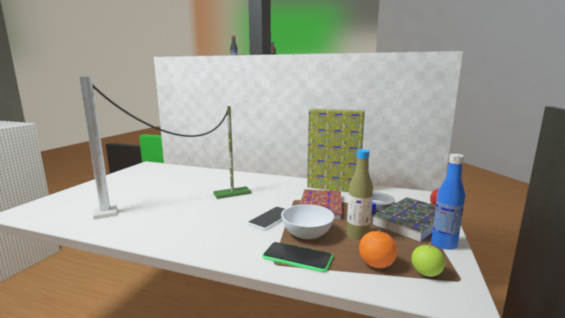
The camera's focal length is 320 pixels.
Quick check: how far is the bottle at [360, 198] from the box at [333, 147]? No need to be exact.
Approximately 370 millimetres
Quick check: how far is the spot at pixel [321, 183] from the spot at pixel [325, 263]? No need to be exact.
Approximately 504 millimetres
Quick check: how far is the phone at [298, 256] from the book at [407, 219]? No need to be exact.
Approximately 347 millimetres
